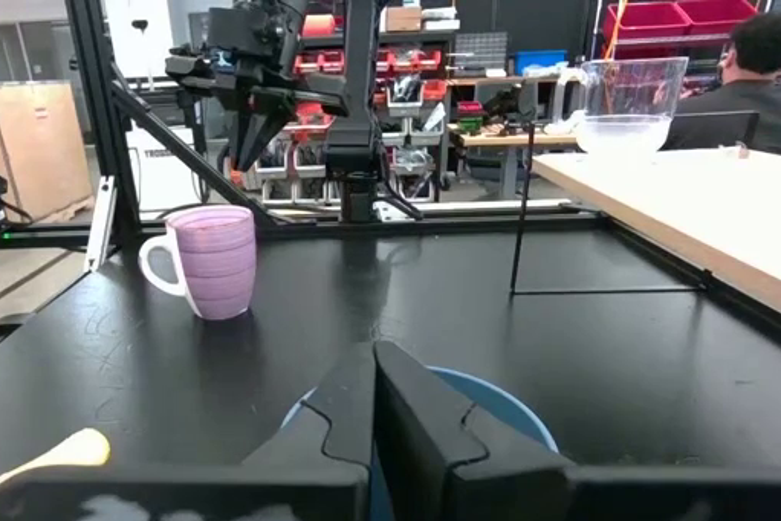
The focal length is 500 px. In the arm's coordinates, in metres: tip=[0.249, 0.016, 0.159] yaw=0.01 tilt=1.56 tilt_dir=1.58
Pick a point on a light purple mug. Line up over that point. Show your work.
Light purple mug: pixel (208, 239)
Where the gripper would land: below the picture
Error right in the picture ~ -0.124 m
Error up in the picture ~ 0.362 m
Picture right, in the arm's axes = (cos(yaw), sin(yaw)) = (cos(0.01), sin(0.01)) = (1.000, 0.010)
Picture up, in the arm's axes = (-sin(yaw), cos(yaw)) = (-0.010, 1.000)
Move = error right * picture right + error up * picture up = -0.124 * (1.000, 0.010) + 0.362 * (-0.010, 1.000) = (-0.128, 0.361) m
New position = tip + move = (0.249, 0.016) + (-0.128, 0.361) = (0.121, 0.377) m
Length of the move = sqrt((-0.128)**2 + 0.361**2) = 0.383 m
Lined up to begin with (within 0.02 m)? 0.383 >= 0.02, so no
